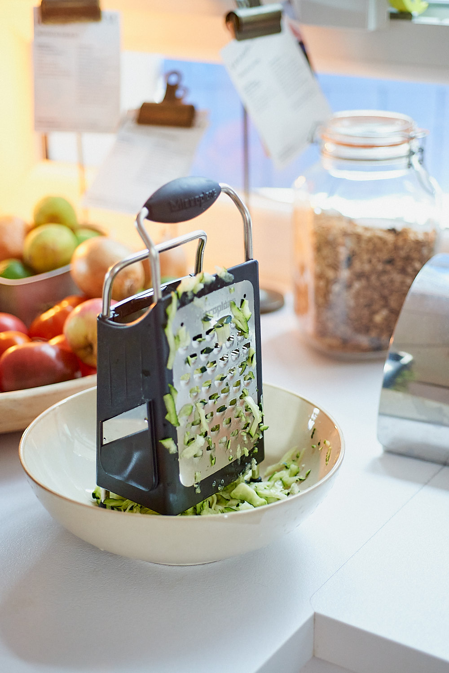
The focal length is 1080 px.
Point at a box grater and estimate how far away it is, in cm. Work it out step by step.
Pixel: (180, 369)
Endpoints: (167, 511), (199, 178)
Size in pixels = sqrt((199 - 167)^2 + (511 - 178)^2) = 335 px
Real size ≈ 24.1 cm
Depth = focal length * real size / size in pixels = 1080 * 24.1 / 335 = 77.7 cm
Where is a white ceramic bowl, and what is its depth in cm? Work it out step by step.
Pixel: (174, 537)
Endpoints: (32, 486), (333, 480)
Size in pixels = sqrt((333 - 32)^2 + (486 - 480)^2) = 301 px
Real size ≈ 21.7 cm
Depth = focal length * real size / size in pixels = 1080 * 21.7 / 301 = 77.9 cm
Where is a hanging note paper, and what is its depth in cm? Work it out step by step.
Pixel: (276, 91)
Endpoints: (255, 37), (300, 151)
Size in pixels = sqrt((300 - 255)^2 + (151 - 37)^2) = 123 px
Real size ≈ 13.7 cm
Depth = focal length * real size / size in pixels = 1080 * 13.7 / 123 = 120.3 cm
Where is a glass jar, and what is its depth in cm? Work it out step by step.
Pixel: (362, 232)
Endpoints: (342, 356), (380, 112)
Size in pixels = sqrt((380 - 342)^2 + (356 - 112)^2) = 247 px
Real size ≈ 26.7 cm
Depth = focal length * real size / size in pixels = 1080 * 26.7 / 247 = 116.7 cm
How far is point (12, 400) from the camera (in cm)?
94.8
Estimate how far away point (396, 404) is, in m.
0.94
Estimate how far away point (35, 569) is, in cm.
80.7
